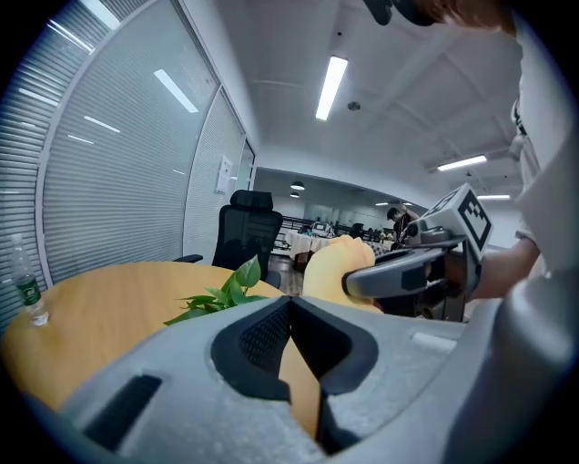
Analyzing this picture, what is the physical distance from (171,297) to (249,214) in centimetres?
79.9

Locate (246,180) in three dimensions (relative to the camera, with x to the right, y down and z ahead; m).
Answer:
(-0.954, -1.145, 2.847)

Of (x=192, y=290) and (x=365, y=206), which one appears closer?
(x=192, y=290)

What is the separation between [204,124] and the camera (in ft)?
3.324

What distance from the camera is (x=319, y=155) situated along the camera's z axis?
309.0 cm

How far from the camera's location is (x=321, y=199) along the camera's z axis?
3988mm

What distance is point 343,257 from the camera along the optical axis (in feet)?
0.468

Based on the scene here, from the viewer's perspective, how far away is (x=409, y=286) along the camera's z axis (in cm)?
9.7

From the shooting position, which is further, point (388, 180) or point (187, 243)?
point (388, 180)

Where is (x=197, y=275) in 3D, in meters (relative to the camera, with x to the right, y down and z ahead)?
(-0.441, 0.211, 0.572)

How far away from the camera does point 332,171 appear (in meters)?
3.168

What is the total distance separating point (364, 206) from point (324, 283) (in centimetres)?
463.4

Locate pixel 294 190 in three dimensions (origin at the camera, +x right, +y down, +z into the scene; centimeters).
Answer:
(14.7, -121.4, 395.7)

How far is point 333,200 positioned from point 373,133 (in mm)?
2192

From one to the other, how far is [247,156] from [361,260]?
10.114ft

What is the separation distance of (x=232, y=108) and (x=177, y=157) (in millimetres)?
1169

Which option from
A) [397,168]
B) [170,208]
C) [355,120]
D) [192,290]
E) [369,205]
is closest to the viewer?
[192,290]

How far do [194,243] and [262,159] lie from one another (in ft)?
8.590

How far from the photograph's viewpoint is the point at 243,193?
42.44 inches

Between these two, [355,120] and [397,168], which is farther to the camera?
[397,168]

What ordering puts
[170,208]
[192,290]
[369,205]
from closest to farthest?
[192,290], [170,208], [369,205]

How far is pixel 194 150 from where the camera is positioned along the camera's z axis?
1027 millimetres

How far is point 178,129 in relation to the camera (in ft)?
2.472
